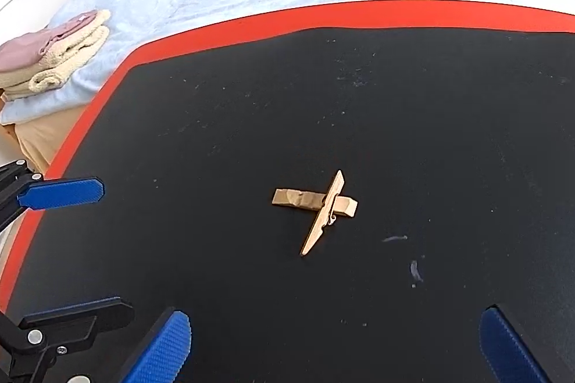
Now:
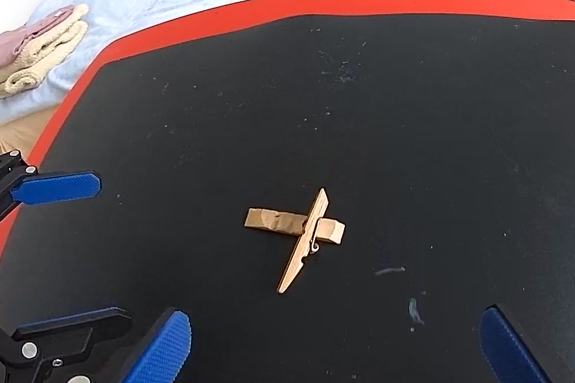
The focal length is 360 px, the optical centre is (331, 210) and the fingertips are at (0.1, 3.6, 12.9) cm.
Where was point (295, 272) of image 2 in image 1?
[315, 239]
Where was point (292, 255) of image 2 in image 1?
[313, 226]
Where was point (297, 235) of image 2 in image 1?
[317, 209]
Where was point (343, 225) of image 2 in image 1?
[356, 202]
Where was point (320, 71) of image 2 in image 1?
[335, 77]
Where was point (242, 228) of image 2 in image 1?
[270, 205]
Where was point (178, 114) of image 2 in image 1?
[209, 111]
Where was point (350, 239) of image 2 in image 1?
[361, 213]
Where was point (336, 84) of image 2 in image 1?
[350, 88]
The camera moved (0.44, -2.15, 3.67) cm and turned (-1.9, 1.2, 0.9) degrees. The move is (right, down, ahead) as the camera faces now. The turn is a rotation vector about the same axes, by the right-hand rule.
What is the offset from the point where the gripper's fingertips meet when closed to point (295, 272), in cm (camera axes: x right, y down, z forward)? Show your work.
Same point in image 1: (315, 239)
Lens distortion: small
With the camera's turn undone = (315, 239) rotated by (1.9, -1.2, -0.9) degrees = (308, 227)
Shift in y = 227 − 272 = -45 px
Pixels from centre = 227 − 210 = 17 px
Depth = (focal length × move down − pixels from centre × move ahead) / shift = (360 × (-2.15) − 17 × 3.67) / (-45) = (-774 − 62.39) / (-45) = -836.39 / (-45) = 18.6 cm
Right of the camera = (x − centre x) × depth / focal length = (295 − 331) × 18.6 / 360 = -1.9 cm
Down from the camera = (y − centre y) × depth / focal length = (272 − 210) × 18.6 / 360 = 3.2 cm
Offset = (right, down, depth) − fingertips = (-1.9, 3.2, 18.6) − (0.1, 3.6, 12.9) = (-2.0, -0.4, 5.7) cm
Between the fingers? no
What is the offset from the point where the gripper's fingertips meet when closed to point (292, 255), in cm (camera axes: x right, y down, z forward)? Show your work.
Same point in image 1: (313, 226)
Lens distortion: small
With the camera's turn undone = (313, 226) rotated by (1.9, -1.2, -0.9) degrees = (306, 214)
Shift in y = 214 − 255 = -41 px
Pixels from centre = 214 − 210 = 4 px
Depth = (focal length × move down − pixels from centre × move ahead) / shift = (360 × (-2.15) − 4 × 3.67) / (-41) = (-774 − 14.68) / (-41) = -788.68 / (-41) = 19.2 cm
Right of the camera = (x − centre x) × depth / focal length = (292 − 331) × 19.2 / 360 = -2.1 cm
Down from the camera = (y − centre y) × depth / focal length = (255 − 210) × 19.2 / 360 = 2.4 cm
Offset = (right, down, depth) − fingertips = (-2.1, 2.4, 19.2) − (0.1, 3.6, 12.9) = (-2.2, -1.2, 6.3) cm
Between the fingers? no
